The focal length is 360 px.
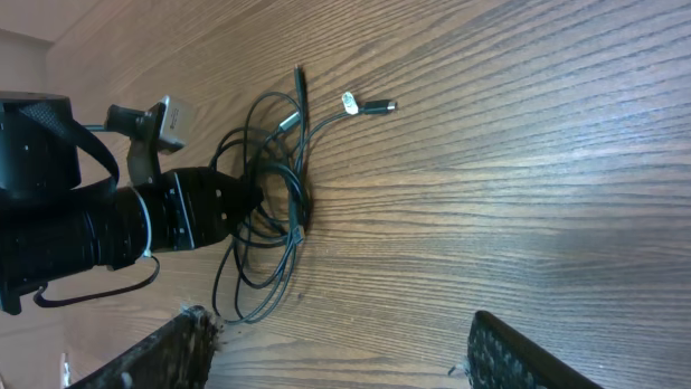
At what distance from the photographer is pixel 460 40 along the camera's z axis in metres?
0.278

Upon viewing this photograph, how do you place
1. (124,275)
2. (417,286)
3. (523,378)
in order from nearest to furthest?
(523,378)
(417,286)
(124,275)

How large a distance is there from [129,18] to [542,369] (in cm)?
72.2

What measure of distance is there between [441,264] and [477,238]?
0.037m

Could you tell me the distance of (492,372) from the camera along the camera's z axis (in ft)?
0.267

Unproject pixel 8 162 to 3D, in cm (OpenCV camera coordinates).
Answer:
(-19.3, -1.8, 20.7)

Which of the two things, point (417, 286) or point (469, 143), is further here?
point (417, 286)

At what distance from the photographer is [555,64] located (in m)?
0.242

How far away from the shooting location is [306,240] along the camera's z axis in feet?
1.234

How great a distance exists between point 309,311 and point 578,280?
0.247 m

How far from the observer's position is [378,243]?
327mm

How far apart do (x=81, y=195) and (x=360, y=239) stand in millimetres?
221

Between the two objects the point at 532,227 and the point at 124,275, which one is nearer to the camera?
the point at 532,227

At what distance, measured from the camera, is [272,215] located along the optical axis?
40.5 cm

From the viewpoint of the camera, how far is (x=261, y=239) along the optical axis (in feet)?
1.368

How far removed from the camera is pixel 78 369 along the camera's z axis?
0.769m

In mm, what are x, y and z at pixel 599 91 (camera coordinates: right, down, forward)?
(162, -66, 228)

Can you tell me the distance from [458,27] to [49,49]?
929 millimetres

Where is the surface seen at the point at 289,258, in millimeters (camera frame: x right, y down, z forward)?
(-61, 69, 391)

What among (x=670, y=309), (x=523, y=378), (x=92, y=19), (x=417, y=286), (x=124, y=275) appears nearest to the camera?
(x=523, y=378)

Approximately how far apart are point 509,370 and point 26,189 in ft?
0.878

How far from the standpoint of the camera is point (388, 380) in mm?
325

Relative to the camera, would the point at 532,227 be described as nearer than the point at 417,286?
Yes
